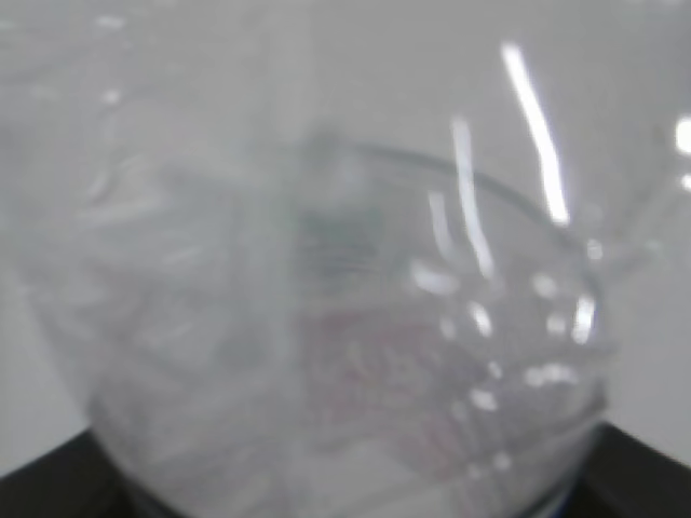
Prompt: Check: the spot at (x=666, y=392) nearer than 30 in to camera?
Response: yes

